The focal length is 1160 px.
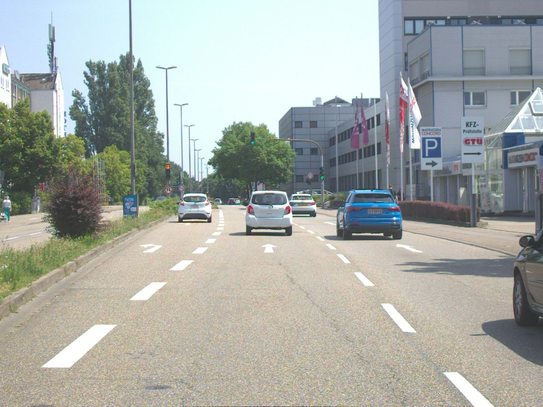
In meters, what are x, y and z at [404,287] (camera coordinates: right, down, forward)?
(2.21, 1.39, 19.34)

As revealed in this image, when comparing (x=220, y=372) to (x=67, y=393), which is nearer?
(x=67, y=393)

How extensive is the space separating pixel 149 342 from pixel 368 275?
34.2 ft

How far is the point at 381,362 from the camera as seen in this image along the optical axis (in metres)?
10.7

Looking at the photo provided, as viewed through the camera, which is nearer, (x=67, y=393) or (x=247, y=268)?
(x=67, y=393)

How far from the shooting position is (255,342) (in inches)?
483

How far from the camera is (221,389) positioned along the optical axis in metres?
9.24

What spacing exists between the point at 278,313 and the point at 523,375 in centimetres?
552

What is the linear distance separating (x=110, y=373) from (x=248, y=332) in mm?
3236

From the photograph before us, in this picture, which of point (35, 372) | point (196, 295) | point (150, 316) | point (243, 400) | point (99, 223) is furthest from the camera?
point (99, 223)

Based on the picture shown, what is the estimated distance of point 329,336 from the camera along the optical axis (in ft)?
41.5

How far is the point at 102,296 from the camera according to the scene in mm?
17397

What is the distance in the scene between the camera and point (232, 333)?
42.9 ft

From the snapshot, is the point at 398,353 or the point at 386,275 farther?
the point at 386,275

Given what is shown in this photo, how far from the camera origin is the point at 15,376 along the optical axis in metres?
9.90

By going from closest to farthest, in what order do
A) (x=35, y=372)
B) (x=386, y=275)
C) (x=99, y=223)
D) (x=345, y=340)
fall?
(x=35, y=372), (x=345, y=340), (x=386, y=275), (x=99, y=223)

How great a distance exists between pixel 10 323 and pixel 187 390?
4.77 metres

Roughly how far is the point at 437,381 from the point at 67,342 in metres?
4.38

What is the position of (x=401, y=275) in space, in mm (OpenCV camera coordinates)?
(2460, 1345, 21926)

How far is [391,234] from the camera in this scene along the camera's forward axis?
35504mm

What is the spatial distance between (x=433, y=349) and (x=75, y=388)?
3986mm

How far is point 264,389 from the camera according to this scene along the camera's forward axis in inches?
364

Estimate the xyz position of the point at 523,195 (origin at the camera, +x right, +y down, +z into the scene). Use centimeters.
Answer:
(1431, -43, 6607)
